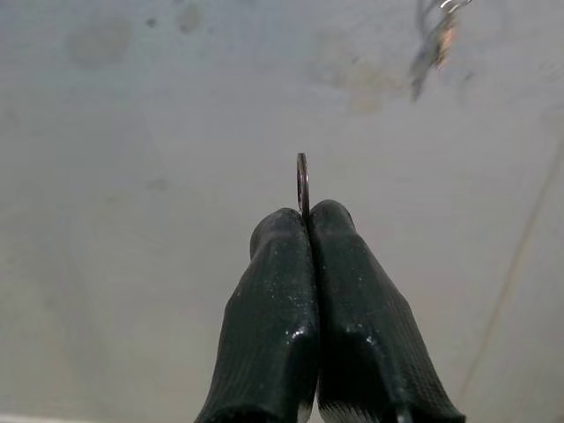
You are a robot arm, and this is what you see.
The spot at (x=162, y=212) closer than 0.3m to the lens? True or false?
False.
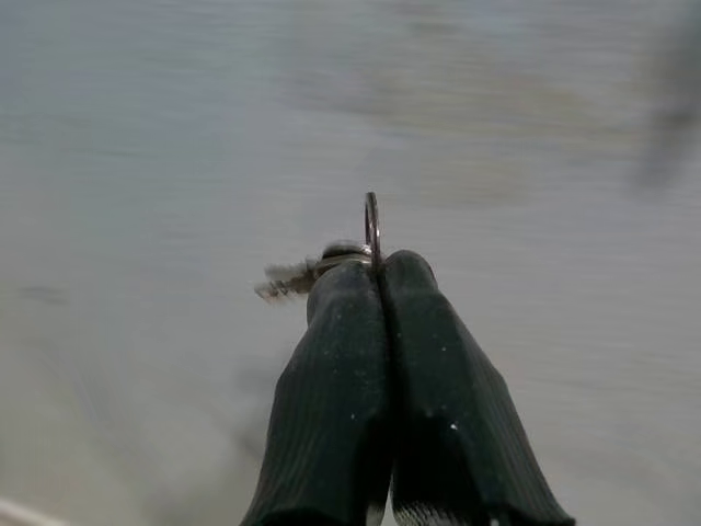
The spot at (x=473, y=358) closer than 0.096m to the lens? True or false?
True.
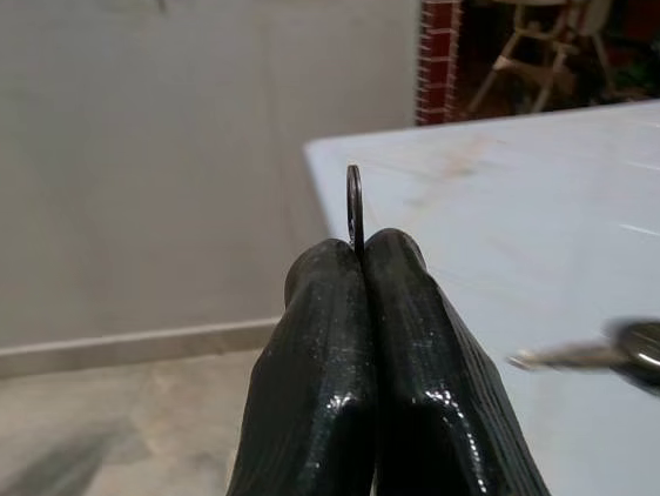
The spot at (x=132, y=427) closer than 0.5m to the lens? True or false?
False.
